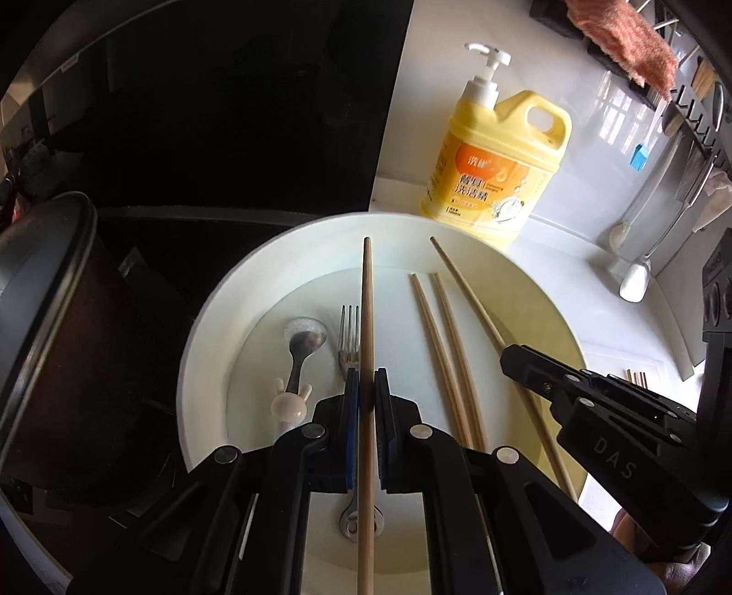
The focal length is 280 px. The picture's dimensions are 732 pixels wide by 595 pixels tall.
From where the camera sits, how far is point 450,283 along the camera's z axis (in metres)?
0.27

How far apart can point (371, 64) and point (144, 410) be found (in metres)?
0.31

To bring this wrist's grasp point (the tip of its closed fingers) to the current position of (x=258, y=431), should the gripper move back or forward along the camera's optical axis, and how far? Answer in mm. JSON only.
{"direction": "forward", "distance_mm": 33}

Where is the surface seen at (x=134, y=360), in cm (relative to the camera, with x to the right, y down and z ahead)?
(-13.7, 3.2, 12.2)

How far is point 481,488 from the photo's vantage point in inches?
2.40

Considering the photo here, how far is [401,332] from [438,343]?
3.3 centimetres

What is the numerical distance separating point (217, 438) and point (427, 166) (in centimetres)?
37.4

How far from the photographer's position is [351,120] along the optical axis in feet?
0.74

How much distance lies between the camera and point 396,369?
8.17 inches

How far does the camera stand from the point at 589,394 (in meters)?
0.08

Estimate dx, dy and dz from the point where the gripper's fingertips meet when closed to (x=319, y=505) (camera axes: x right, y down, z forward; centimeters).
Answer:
(-2.9, 9.0, 1.2)

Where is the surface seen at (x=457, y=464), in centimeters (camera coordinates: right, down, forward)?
(2.3, 4.0, 6.1)

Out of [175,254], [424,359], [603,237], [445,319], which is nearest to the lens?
[424,359]

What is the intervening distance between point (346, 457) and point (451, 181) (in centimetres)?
27.7

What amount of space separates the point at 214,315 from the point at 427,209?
25.5cm

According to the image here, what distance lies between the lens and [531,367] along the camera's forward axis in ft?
0.41

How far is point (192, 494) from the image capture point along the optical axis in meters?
0.05

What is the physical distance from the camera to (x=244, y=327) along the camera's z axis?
0.20 metres

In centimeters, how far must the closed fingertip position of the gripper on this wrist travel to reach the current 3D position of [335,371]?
7.2

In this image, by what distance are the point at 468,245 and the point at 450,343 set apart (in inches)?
3.46

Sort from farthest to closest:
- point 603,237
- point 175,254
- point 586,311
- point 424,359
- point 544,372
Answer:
point 603,237
point 586,311
point 175,254
point 424,359
point 544,372

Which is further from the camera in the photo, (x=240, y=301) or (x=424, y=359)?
(x=424, y=359)

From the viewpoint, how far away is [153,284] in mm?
190

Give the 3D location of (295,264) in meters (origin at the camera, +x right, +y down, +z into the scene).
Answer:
(-0.056, -0.033, 0.217)

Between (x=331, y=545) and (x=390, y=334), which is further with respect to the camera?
(x=390, y=334)

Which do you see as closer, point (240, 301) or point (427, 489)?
point (427, 489)

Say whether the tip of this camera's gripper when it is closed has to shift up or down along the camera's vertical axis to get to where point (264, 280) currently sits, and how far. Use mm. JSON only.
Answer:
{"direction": "up", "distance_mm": 54}
